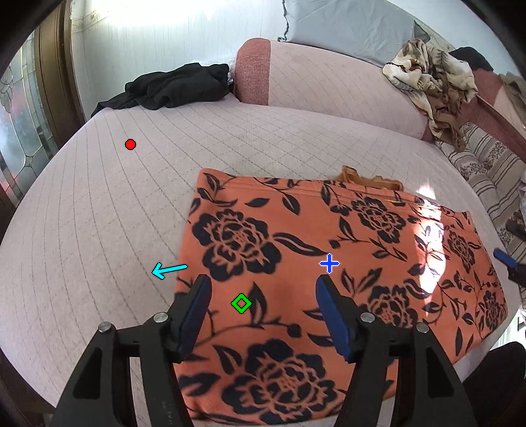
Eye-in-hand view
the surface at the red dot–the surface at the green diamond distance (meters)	0.39
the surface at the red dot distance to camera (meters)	0.33
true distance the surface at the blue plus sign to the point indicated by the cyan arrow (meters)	0.16
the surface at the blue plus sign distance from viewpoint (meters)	0.17
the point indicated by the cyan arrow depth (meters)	0.17
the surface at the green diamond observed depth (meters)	0.15
